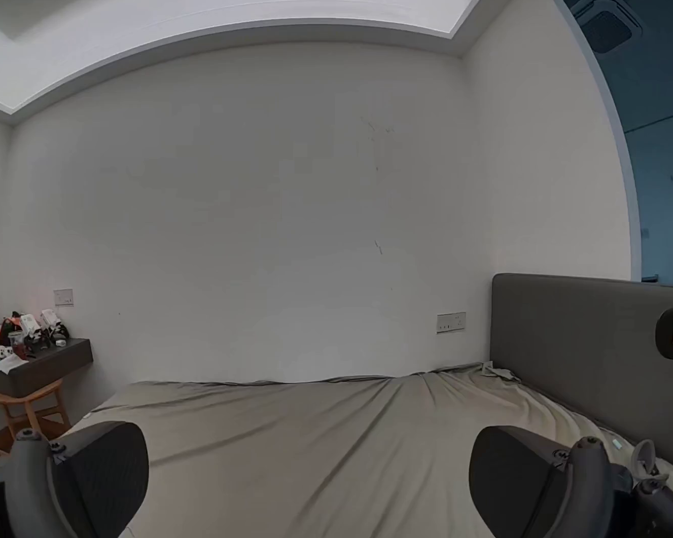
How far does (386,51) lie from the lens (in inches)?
54.12

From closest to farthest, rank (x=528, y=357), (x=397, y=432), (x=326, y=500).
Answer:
(x=326, y=500) → (x=397, y=432) → (x=528, y=357)

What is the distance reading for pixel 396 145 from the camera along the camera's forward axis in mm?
1378

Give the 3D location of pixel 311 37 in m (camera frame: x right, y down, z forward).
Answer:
(-0.108, -1.312, 1.290)

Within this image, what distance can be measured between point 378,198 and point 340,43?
0.972m

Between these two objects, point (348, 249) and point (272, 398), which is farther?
point (348, 249)

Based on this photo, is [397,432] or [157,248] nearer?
[397,432]

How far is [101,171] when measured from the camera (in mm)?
1182

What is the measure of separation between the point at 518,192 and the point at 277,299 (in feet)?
4.243

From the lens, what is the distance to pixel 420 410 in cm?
101.2

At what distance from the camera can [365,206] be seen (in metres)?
1.363

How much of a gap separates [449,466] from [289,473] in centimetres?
45.7

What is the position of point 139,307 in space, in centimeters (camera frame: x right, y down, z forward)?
(-100.4, 18.7, 123.2)

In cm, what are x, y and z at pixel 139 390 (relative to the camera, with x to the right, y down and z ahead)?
(-96.3, 59.4, 110.8)

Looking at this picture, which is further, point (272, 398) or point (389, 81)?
point (389, 81)

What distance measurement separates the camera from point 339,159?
1345 millimetres

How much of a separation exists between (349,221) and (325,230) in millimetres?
125

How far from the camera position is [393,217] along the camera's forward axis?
54.34 inches

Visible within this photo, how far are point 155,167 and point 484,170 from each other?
5.772ft

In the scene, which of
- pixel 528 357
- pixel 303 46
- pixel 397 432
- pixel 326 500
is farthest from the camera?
pixel 303 46

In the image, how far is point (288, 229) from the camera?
4.337ft

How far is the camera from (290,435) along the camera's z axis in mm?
860

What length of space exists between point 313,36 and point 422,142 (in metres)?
0.858
